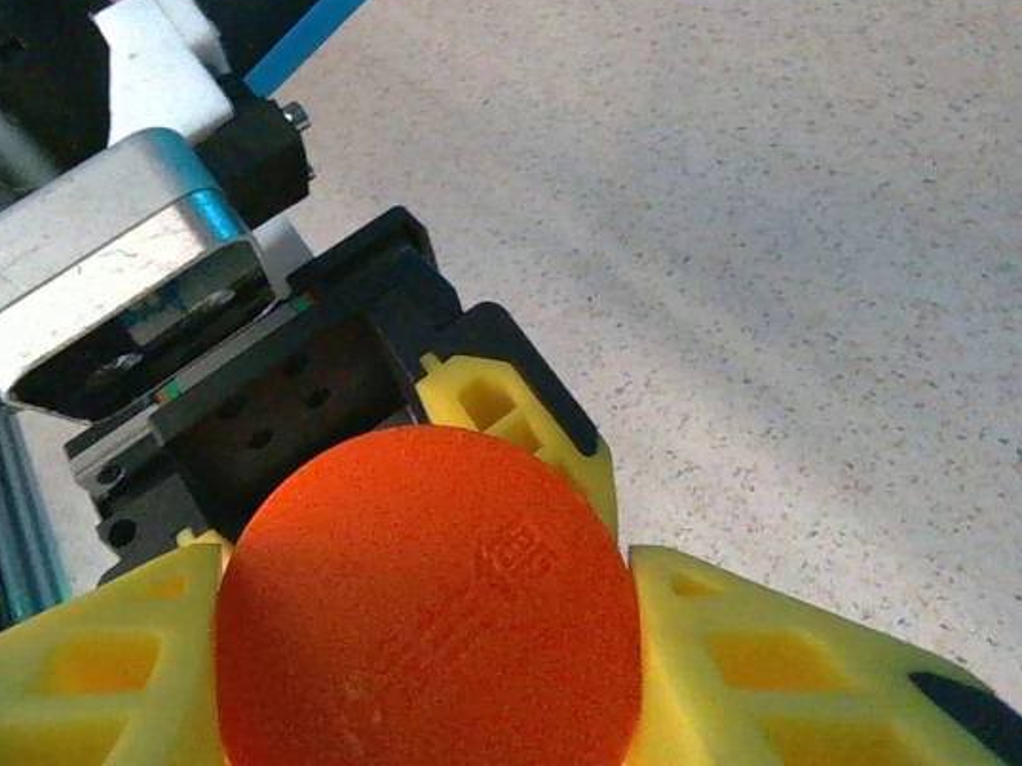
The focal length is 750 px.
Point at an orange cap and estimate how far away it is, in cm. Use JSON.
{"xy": [426, 605], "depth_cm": 7.4}
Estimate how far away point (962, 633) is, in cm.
28.3
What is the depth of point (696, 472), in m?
0.358
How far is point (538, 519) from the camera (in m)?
0.079
